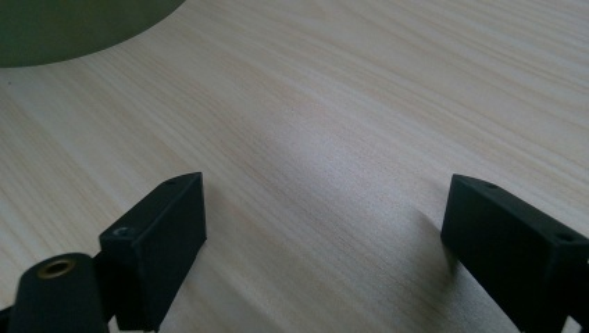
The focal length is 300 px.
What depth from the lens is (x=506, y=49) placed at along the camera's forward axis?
14.9 cm

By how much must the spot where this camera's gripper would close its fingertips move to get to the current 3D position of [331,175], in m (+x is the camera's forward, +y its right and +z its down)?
(0.004, 0.005, -0.003)

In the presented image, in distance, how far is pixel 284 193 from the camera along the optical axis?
113mm

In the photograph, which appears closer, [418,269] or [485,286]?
[485,286]

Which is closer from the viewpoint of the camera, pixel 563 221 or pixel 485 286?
pixel 485 286

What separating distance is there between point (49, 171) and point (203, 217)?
2.75 inches

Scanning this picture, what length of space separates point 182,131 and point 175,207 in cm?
6.2

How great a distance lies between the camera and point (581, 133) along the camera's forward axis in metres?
0.125

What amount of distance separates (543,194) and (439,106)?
2.03 inches

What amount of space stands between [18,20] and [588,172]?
0.794 ft

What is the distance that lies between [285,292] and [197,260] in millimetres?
31

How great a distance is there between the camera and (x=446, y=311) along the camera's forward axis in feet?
0.308

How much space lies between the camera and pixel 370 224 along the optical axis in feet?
0.352

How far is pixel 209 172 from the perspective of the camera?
117 millimetres

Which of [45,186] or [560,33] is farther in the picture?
[560,33]

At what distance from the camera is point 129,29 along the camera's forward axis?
0.152m

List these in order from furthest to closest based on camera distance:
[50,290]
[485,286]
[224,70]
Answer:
[224,70] → [485,286] → [50,290]

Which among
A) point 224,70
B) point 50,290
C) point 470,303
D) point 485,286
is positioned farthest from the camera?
point 224,70

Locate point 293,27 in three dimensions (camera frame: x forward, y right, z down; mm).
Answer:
(158, 0, -73)

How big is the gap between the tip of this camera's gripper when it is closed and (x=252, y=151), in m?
0.030

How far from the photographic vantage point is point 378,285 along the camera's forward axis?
98 mm

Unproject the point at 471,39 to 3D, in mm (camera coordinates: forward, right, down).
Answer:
(153, 90, -65)

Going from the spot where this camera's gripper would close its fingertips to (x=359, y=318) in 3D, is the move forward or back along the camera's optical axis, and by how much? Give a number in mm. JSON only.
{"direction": "back", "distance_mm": 19}

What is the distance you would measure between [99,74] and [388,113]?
13.6 cm

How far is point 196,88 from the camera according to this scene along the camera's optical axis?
0.453 feet

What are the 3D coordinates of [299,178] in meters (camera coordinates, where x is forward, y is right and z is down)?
(0.116, 0.002, 0.005)

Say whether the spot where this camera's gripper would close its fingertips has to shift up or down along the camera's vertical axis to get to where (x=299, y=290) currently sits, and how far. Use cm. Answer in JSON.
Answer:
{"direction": "down", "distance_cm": 3.3}
